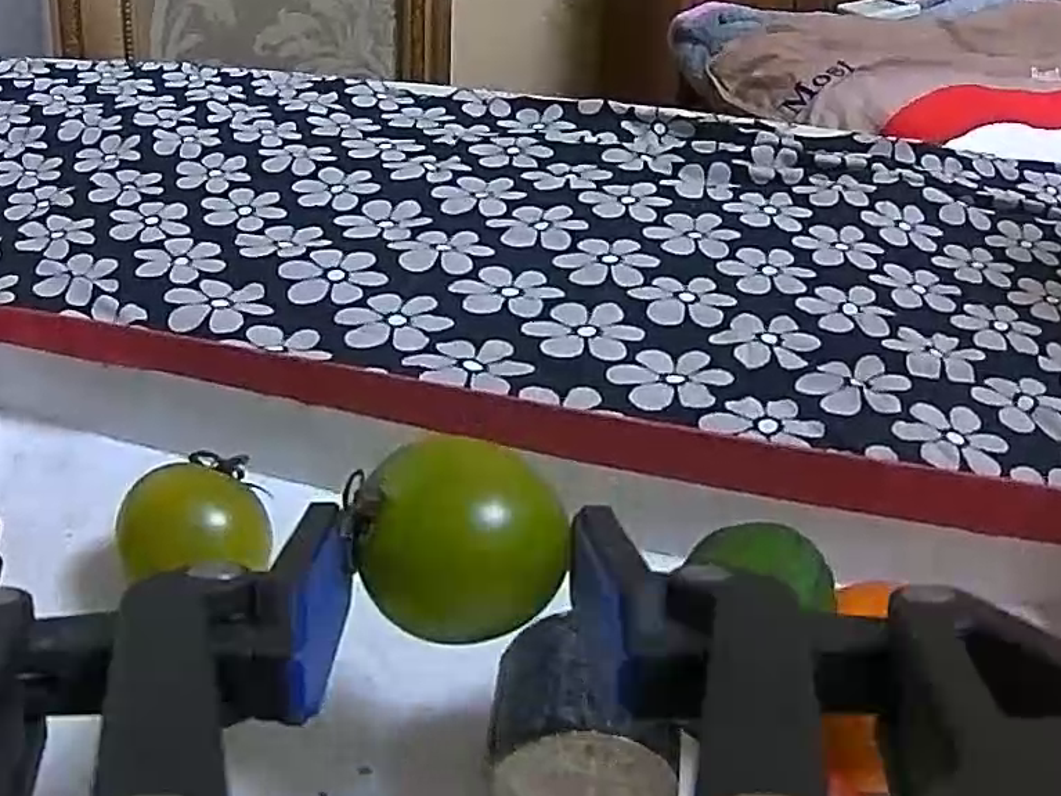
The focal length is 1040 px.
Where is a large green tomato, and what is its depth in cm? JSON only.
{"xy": [461, 558], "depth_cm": 13.3}
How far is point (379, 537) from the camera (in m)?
0.137
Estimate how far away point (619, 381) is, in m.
0.314
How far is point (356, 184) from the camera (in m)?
0.450
